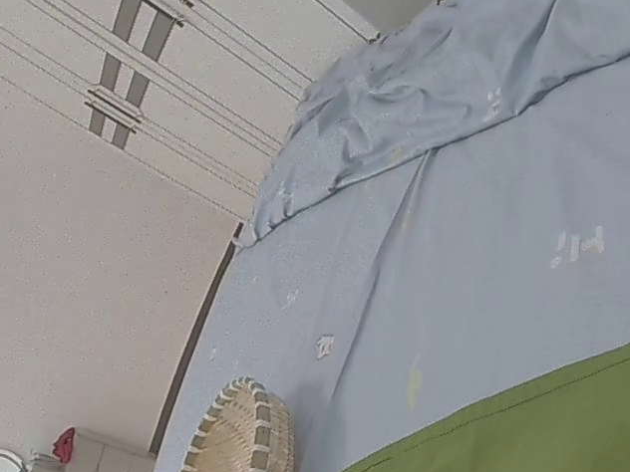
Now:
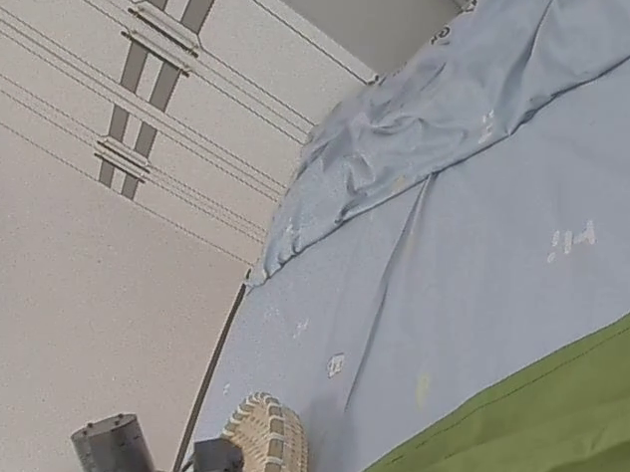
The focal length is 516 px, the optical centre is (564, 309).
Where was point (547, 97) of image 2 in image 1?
[560, 78]
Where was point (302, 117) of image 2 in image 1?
[300, 72]
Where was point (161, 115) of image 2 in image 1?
[154, 64]
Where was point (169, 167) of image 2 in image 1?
[161, 118]
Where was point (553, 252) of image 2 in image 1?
[558, 256]
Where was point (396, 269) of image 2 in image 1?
[390, 250]
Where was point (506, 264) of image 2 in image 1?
[507, 262]
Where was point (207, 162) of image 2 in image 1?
[201, 114]
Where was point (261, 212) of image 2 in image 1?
[255, 166]
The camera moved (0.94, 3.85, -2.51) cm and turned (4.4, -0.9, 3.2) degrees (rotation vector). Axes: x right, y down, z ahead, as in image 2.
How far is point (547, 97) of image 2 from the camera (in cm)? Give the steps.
Same point in image 1: (560, 78)
Lens distortion: too large to triangulate
Depth ≈ 56.9 cm
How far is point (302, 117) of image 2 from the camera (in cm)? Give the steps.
Same point in image 1: (300, 72)
Lens distortion: too large to triangulate
Depth ≈ 139.9 cm
